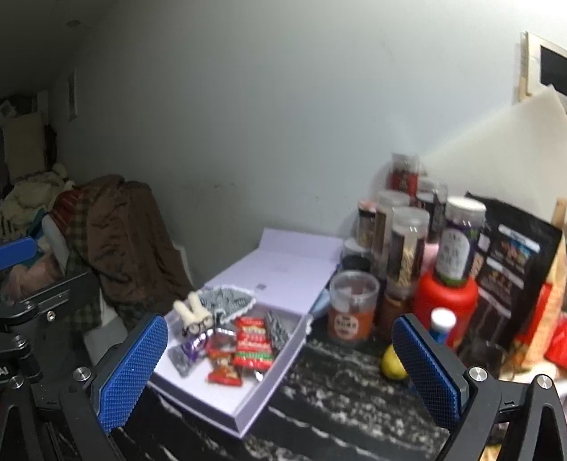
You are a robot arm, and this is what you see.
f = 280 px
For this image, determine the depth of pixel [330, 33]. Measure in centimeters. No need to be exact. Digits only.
49

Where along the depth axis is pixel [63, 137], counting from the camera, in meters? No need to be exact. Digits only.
1.74

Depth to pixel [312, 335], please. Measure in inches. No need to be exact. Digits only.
19

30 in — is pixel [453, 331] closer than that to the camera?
yes

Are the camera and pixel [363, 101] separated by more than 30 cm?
yes

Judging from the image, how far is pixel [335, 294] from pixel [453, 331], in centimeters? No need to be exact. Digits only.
20

